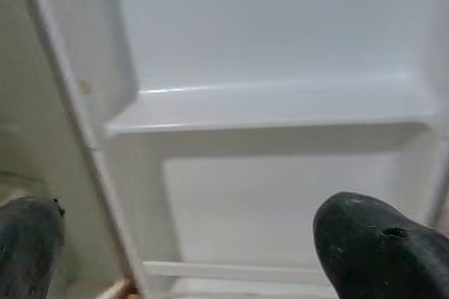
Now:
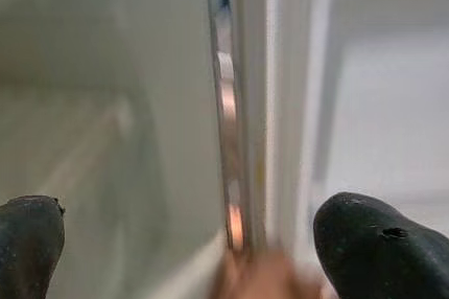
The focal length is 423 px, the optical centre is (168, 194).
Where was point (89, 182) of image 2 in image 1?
hidden
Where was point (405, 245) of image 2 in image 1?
on the gripper
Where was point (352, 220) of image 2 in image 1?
on the gripper
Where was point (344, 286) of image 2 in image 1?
on the gripper
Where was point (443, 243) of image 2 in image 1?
on the gripper
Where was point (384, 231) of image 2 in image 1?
on the gripper
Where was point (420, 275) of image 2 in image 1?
on the gripper
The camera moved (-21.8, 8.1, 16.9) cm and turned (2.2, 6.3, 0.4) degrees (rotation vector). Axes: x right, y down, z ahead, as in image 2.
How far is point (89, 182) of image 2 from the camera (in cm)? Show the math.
Same point in image 1: hidden, so can't triangulate
Depth by eye ≈ 42.2 cm
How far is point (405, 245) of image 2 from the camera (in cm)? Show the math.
Same point in image 1: it moves with the camera, so can't triangulate
Depth by eye ≈ 7.2 cm
